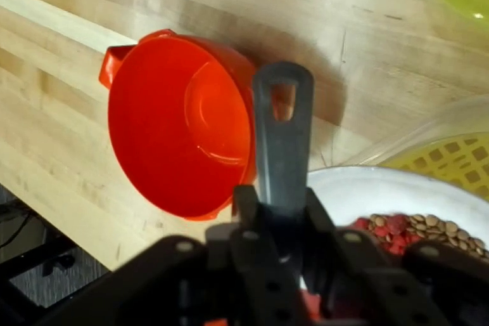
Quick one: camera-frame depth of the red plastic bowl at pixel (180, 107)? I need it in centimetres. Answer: 42.1 centimeters
